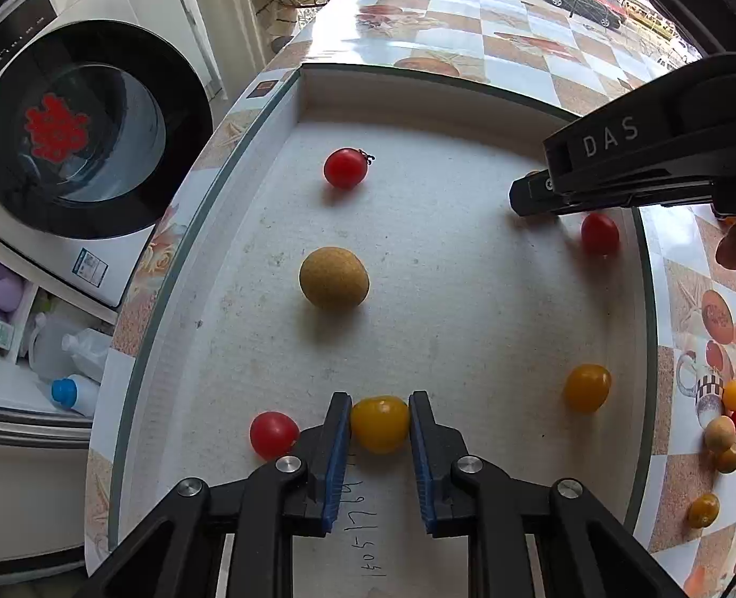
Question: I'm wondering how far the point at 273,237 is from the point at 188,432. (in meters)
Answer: 0.105m

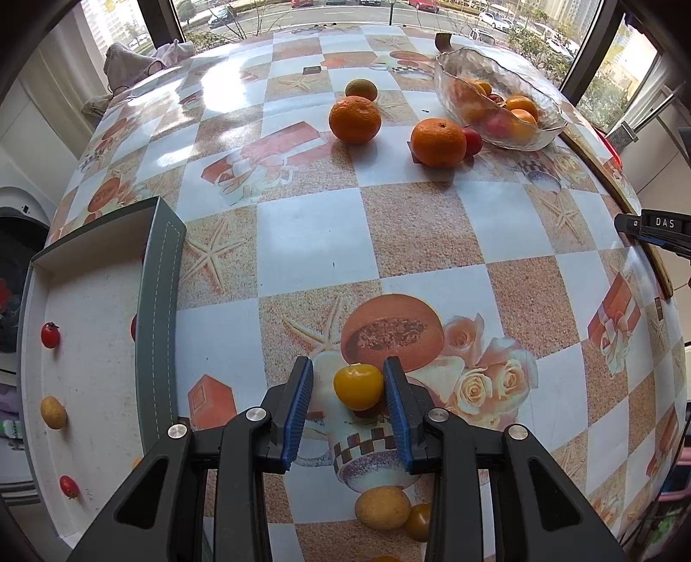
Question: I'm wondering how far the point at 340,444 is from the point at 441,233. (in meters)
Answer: 0.130m

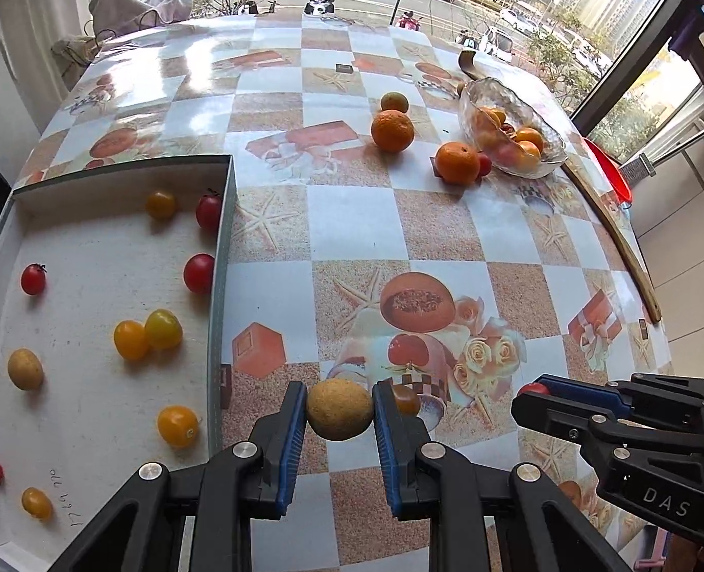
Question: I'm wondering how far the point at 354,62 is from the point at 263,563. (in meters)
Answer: 0.476m

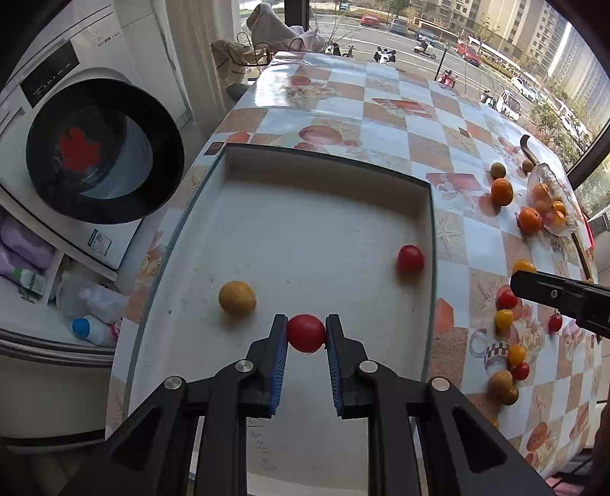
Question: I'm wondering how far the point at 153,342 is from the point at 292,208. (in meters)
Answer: 0.171m

